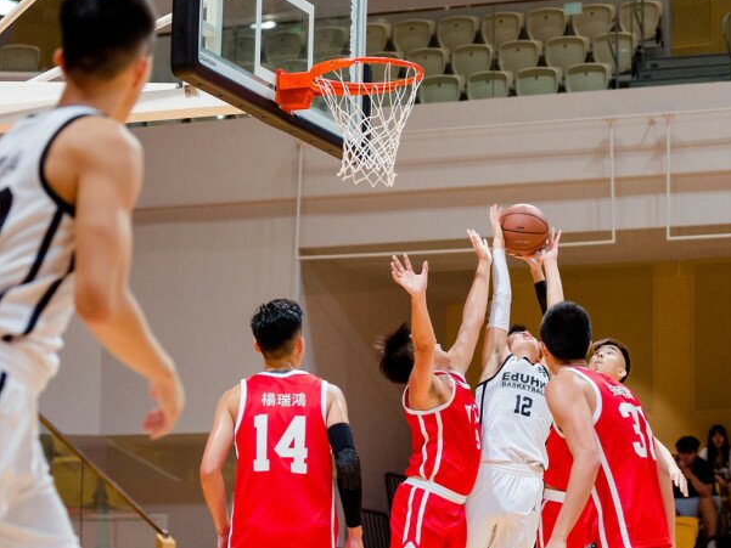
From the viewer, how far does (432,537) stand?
680 cm

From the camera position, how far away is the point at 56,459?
11654 mm

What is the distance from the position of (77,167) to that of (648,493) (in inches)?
133

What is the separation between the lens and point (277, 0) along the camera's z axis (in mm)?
9232

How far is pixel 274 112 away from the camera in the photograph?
8.71 m

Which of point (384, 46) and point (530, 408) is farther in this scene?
point (384, 46)

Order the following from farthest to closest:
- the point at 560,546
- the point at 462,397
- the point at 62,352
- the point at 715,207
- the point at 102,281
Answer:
the point at 62,352
the point at 715,207
the point at 462,397
the point at 560,546
the point at 102,281

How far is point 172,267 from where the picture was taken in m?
15.1

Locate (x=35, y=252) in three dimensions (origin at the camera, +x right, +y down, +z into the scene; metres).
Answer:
(-0.75, -0.05, 3.04)

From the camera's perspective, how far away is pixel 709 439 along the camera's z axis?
16187 mm

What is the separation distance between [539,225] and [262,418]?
328 cm

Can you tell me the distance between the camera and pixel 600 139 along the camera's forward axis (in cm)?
1351

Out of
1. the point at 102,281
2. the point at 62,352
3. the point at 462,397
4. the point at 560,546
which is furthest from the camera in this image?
the point at 62,352

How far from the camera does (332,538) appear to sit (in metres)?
5.73

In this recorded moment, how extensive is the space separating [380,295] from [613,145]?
162 inches

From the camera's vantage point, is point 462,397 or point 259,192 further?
point 259,192

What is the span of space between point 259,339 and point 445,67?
8.79m

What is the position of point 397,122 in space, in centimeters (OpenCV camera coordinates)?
(28, -132, 1143)

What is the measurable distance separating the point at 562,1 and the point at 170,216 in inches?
198

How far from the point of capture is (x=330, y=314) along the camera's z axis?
1528cm

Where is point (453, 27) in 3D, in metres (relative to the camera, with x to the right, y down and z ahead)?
(0.95, -2.67, 14.22)

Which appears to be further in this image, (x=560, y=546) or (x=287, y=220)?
(x=287, y=220)

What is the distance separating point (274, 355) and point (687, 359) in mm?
12750
